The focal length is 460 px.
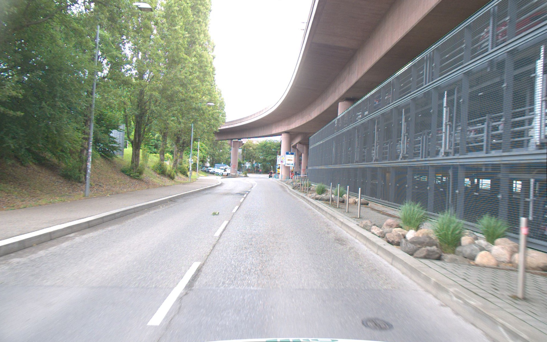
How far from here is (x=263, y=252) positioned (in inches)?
335

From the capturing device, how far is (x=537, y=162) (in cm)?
1078

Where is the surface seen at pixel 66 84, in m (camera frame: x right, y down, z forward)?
(-8.89, -3.35, 19.38)

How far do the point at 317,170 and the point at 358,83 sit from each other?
694 inches

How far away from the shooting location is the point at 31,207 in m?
14.7

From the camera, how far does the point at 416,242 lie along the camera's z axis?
28.8ft

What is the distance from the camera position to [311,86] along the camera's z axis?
173 ft

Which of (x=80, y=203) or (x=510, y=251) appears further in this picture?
(x=80, y=203)

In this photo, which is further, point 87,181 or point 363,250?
point 87,181

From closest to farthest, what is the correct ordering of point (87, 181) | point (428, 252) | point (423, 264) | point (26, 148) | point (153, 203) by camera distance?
1. point (423, 264)
2. point (428, 252)
3. point (153, 203)
4. point (26, 148)
5. point (87, 181)

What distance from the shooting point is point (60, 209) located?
14.0 m

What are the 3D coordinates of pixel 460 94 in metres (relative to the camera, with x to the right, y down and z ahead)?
(5.53, -2.14, 13.95)

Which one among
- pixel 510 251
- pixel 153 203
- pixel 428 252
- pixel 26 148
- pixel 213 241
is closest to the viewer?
pixel 428 252

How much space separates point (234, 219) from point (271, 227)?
2.31 meters

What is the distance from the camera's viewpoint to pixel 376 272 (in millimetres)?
7022

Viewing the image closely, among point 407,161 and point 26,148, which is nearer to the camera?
point 407,161

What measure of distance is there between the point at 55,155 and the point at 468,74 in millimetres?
19963

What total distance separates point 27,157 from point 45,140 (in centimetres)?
395

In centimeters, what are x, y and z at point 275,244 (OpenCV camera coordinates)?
(-5, 150, 952)

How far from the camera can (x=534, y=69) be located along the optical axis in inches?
398

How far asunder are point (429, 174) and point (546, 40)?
7.03 m

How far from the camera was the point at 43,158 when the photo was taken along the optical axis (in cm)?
2355

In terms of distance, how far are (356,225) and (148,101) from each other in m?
26.8
